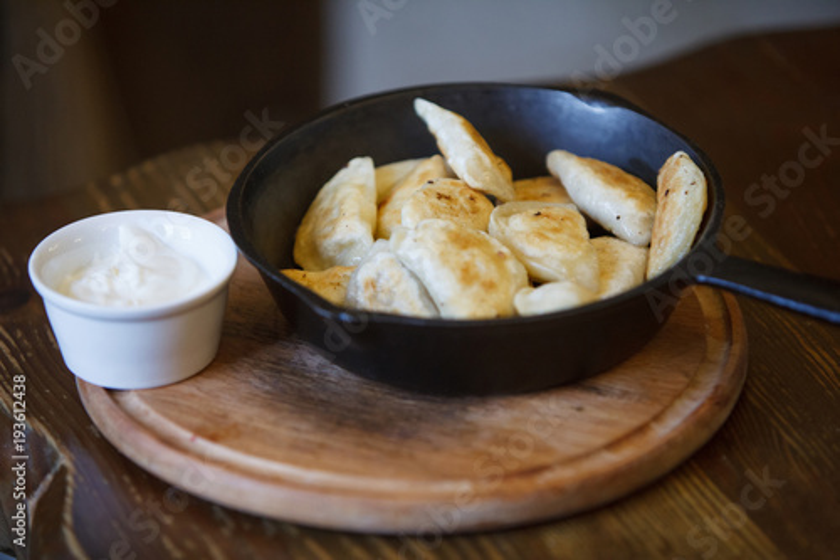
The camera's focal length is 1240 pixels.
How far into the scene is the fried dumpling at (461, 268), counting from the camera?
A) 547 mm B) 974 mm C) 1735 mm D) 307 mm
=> A)
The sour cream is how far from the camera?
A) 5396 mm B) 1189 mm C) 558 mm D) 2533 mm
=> C)
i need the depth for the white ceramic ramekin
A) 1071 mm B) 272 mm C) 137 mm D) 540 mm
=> D)
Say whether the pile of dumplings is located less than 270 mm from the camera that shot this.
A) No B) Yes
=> A)
